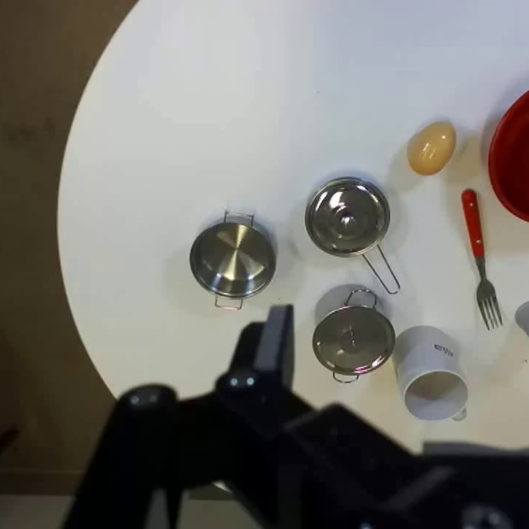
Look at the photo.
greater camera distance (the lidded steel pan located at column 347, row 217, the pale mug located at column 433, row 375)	The pale mug
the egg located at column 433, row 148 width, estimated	0.064 m
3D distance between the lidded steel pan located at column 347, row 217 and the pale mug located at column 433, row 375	0.254 m
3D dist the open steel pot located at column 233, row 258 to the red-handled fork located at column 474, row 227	0.295 m
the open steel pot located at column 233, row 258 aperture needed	0.102 m
